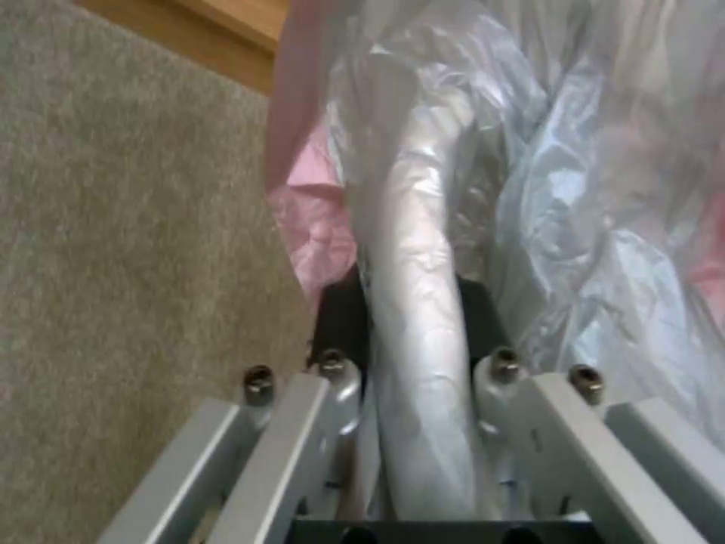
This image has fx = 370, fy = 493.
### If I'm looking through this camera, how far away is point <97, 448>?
Approximately 27.2 centimetres

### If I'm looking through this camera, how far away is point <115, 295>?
Approximately 30.7 centimetres

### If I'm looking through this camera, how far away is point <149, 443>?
Approximately 28.9 centimetres

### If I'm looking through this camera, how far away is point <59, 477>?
Approximately 25.9 centimetres

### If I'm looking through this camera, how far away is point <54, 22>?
Approximately 35.5 centimetres

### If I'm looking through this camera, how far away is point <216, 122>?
Approximately 39.6 centimetres

